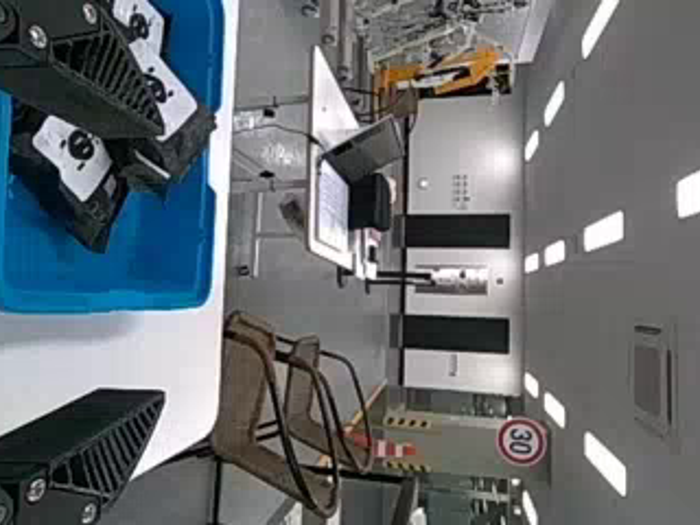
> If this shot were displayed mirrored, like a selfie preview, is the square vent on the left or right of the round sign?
left
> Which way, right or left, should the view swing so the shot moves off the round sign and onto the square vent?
right
